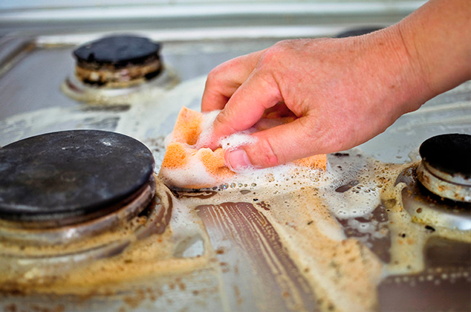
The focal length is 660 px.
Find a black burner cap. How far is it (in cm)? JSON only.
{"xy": [117, 50], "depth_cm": 59.3}
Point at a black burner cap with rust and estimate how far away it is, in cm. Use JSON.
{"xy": [117, 61], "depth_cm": 57.6}
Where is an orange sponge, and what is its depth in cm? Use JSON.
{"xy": [205, 159], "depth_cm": 42.0}
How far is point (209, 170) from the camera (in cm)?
42.4
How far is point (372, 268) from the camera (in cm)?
35.9
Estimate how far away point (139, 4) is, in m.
0.721
